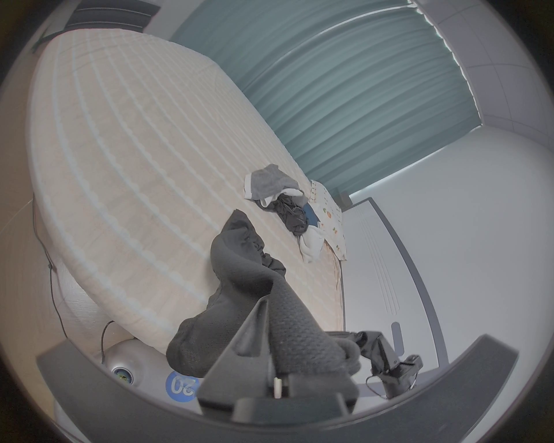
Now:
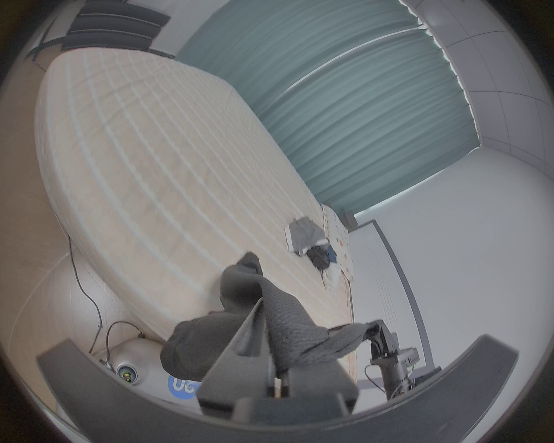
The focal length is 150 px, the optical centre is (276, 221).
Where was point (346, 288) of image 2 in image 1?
[336, 268]
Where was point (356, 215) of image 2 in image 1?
[351, 196]
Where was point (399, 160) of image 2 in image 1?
[396, 135]
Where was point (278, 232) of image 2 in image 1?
[232, 174]
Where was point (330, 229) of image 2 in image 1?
[317, 201]
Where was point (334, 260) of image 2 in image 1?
[315, 224]
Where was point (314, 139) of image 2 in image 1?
[302, 113]
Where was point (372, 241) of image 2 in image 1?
[367, 218]
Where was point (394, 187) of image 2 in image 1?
[391, 165]
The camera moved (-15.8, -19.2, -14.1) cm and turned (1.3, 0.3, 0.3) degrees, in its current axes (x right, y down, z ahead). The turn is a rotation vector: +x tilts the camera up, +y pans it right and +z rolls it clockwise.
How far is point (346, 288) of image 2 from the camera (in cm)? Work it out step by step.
Match in image 1: (336, 268)
Lens distortion: too large to triangulate
Estimated depth ≈ 102.9 cm
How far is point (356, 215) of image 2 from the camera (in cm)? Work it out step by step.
Match in image 1: (351, 196)
Lens distortion: too large to triangulate
Estimated depth ≈ 181.8 cm
